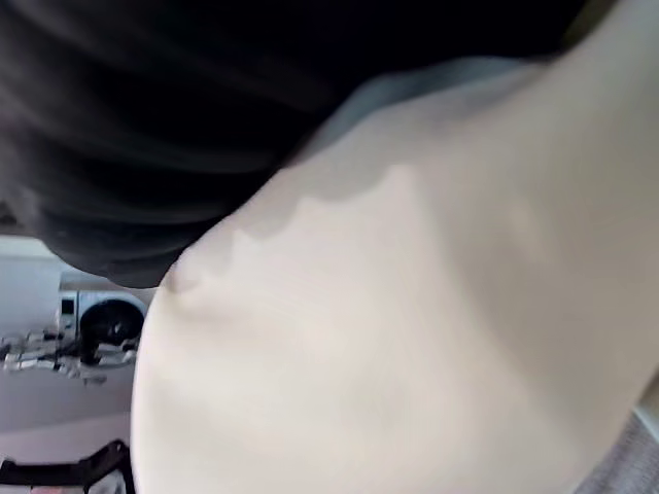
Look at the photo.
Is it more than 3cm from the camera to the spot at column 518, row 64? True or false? True
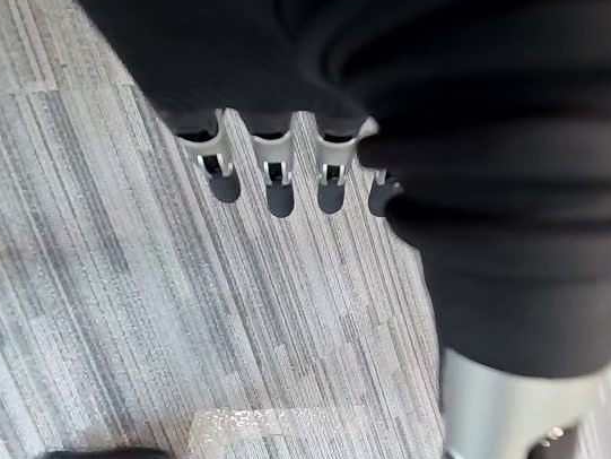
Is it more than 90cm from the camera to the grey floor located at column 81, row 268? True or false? False
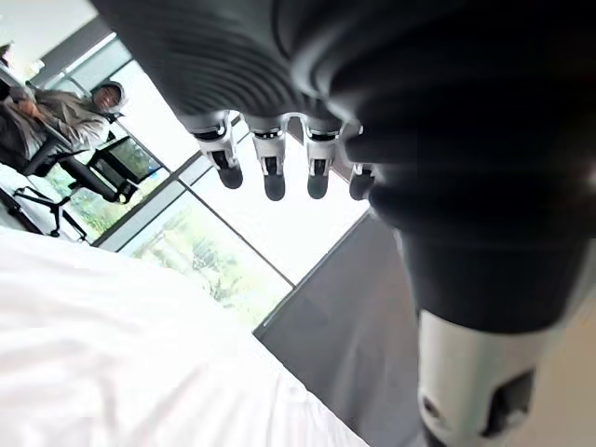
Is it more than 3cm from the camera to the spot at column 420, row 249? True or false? True
